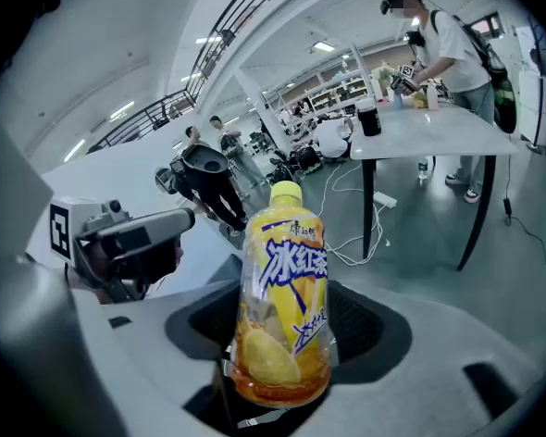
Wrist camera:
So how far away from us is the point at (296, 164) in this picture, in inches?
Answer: 101.1
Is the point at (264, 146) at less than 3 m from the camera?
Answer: no
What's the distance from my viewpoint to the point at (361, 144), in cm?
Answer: 48.2
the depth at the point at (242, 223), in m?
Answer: 2.074
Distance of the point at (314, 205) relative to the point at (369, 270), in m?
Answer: 0.983
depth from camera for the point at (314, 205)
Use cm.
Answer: 160.5
